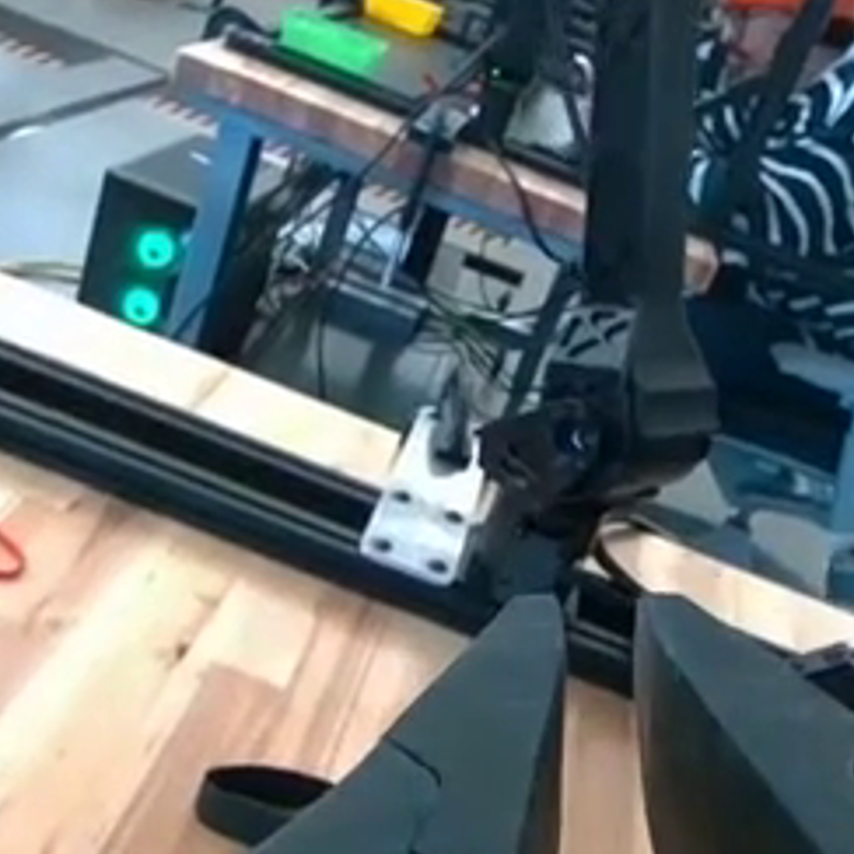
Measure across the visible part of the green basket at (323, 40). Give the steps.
Real size ≈ 15.7 cm
Opposite edges: (281, 22), (378, 62)
Apparent size = sqrt((378 - 281)^2 + (62 - 22)^2) = 105 px
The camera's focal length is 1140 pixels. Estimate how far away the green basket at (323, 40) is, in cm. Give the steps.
Depth = focal length * real size / apparent size = 1140 * 15.7 / 105 = 170.5 cm
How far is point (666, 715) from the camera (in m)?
0.089
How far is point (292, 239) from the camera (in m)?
2.414
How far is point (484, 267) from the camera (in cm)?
324.1
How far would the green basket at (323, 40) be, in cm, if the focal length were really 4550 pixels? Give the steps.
Depth = focal length * real size / apparent size = 4550 * 15.7 / 105 = 680.3 cm
